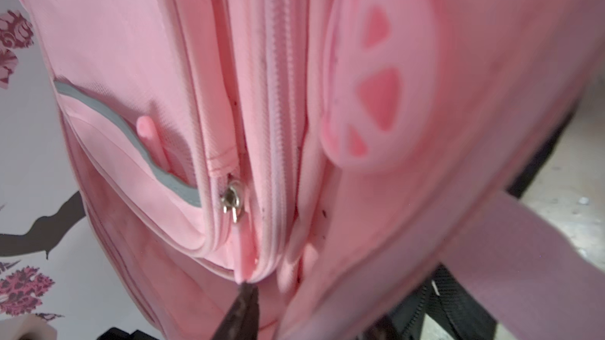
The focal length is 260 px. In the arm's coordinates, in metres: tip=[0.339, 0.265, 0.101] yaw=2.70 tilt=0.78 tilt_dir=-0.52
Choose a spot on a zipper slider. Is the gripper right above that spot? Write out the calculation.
Zipper slider: pixel (231, 198)
Going straight down, the gripper lands at: (317, 299)
Gap right in the picture ≈ -0.048 m
Gap up in the picture ≈ 0.022 m
Picture right, in the arm's axes = (cos(yaw), sin(yaw)) = (cos(2.70), sin(2.70)) = (-0.904, 0.427)
Picture up, in the arm's axes = (-sin(yaw), cos(yaw)) = (-0.427, -0.904)
Move = gap right · picture right + gap up · picture up = -0.048 · (-0.904, 0.427) + 0.022 · (-0.427, -0.904) = (0.034, -0.040) m
Goal = tip + move = (0.339, 0.265) + (0.034, -0.040) = (0.373, 0.225) m
Length of the move = √(0.034² + (-0.040)²) = 0.052 m
Lined up (within 0.02 m)? 0.052 ≥ 0.02, so no
